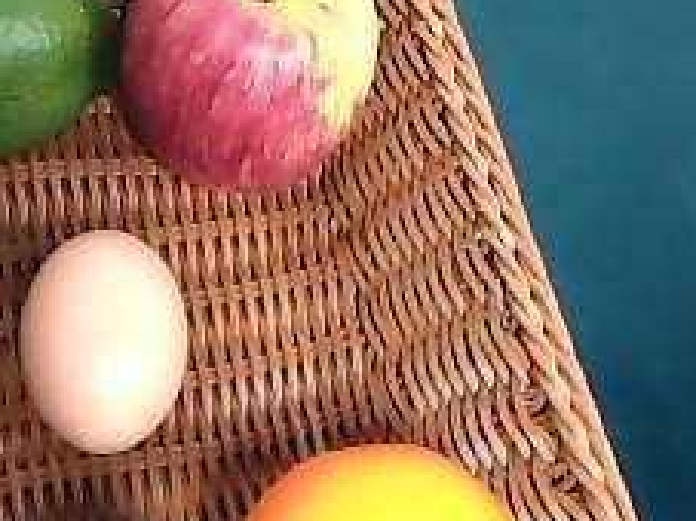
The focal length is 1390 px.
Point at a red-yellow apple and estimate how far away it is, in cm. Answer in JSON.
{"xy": [249, 22], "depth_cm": 35.9}
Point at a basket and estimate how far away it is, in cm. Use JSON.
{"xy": [372, 298], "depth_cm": 41.0}
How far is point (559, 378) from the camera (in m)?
0.362
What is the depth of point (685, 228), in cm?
46.5
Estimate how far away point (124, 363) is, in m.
0.349
